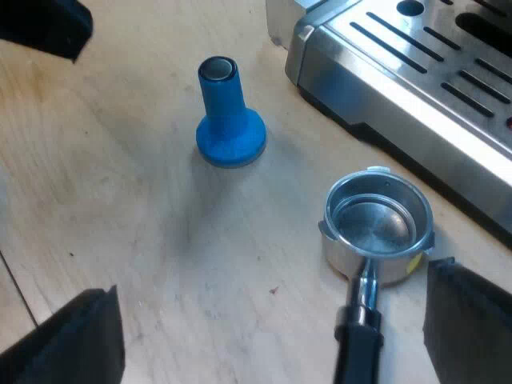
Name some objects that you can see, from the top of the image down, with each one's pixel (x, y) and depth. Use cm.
- silver espresso machine: [430, 80], 30.0 cm
- blue tamper: [230, 134], 33.4 cm
- metal portafilter: [376, 226], 28.9 cm

